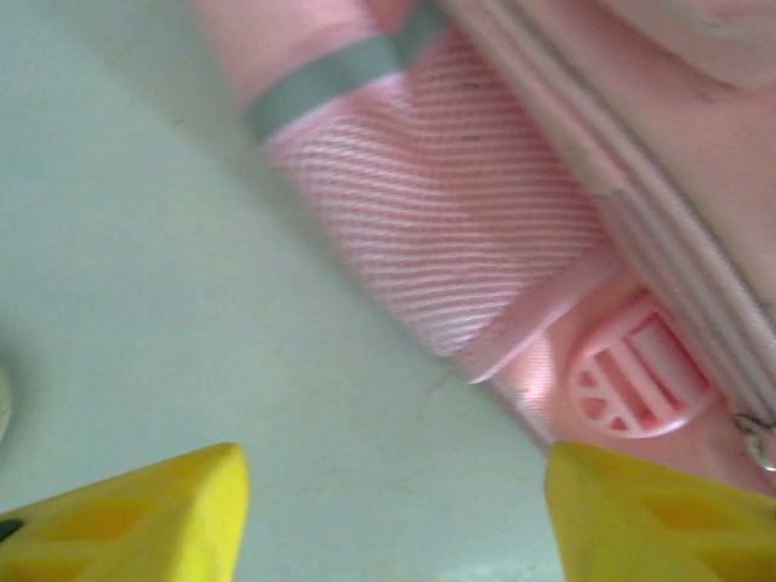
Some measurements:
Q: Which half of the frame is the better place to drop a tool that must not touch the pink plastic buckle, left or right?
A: left
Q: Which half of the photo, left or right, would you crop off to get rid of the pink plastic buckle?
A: right
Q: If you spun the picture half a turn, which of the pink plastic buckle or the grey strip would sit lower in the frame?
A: the grey strip
